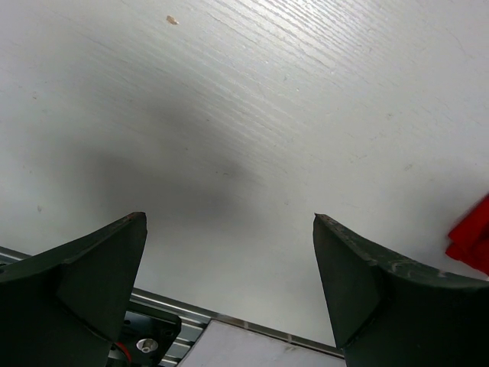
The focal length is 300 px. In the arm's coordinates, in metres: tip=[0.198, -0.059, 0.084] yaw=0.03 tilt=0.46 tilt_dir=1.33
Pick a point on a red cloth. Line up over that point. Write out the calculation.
Red cloth: pixel (469, 248)
Going straight down, the gripper lands at: (218, 164)
Gap right in the image ≈ 0.223 m
Gap up in the image ≈ -0.087 m
Image right, in the arm's axes = (cos(yaw), sin(yaw)) = (cos(0.03), sin(0.03)) = (1.000, 0.030)
Image up, in the arm's axes = (-sin(yaw), cos(yaw)) = (-0.030, 1.000)
Move = gap right · image right + gap up · image up = 0.223 · (1.000, 0.030) + (-0.087) · (-0.030, 1.000) = (0.226, -0.080) m
New position = tip + move = (0.198, -0.059) + (0.226, -0.080) = (0.424, -0.139) m
Distance to move = √(0.226² + (-0.080)²) = 0.240 m
Lined up already (within 0.02 m)? 0.240 ≥ 0.02, so no
